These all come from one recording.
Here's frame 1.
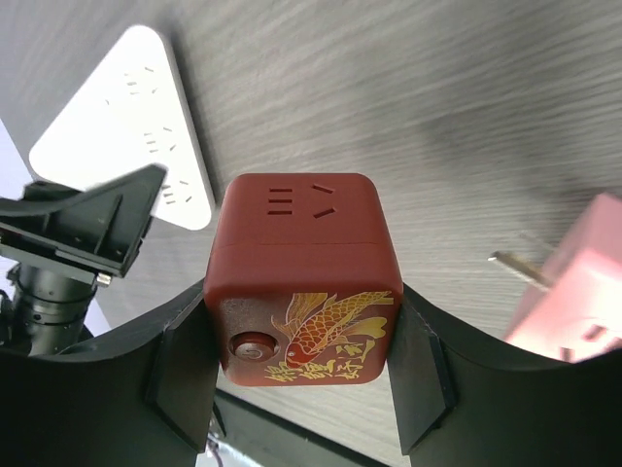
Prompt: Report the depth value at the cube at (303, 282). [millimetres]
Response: Roughly 100 mm.

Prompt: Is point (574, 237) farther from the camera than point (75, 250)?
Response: No

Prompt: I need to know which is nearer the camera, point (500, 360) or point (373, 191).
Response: Pretty sure it's point (500, 360).

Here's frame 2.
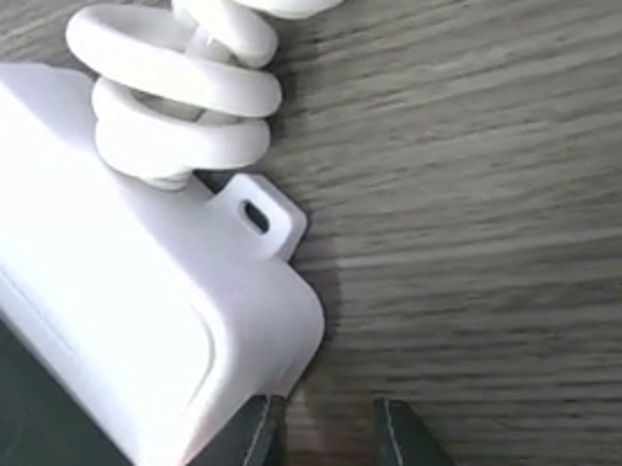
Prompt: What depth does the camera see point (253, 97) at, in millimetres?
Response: I'd estimate 142 mm.

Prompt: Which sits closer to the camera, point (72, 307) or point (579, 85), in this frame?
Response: Point (579, 85).

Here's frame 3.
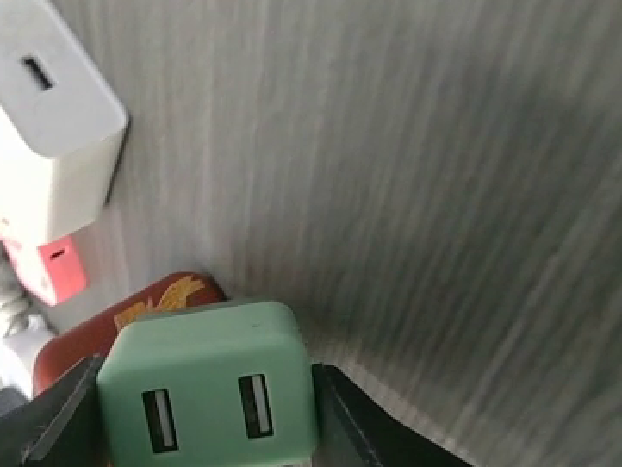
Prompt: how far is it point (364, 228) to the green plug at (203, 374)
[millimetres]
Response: My estimate is 44 mm.

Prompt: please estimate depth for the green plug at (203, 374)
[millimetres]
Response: Depth: 119 mm.

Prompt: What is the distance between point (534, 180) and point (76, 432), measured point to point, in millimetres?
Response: Looks like 79 mm.

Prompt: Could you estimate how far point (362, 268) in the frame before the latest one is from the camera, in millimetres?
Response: Around 151 mm.

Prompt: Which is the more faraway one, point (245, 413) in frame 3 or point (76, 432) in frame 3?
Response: Farther: point (245, 413) in frame 3

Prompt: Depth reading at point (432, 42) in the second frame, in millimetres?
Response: About 140 mm from the camera.

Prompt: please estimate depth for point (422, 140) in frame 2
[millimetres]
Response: 143 mm or so.

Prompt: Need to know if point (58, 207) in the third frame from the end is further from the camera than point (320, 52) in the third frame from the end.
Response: Yes

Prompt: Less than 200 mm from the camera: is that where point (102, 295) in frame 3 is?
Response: No

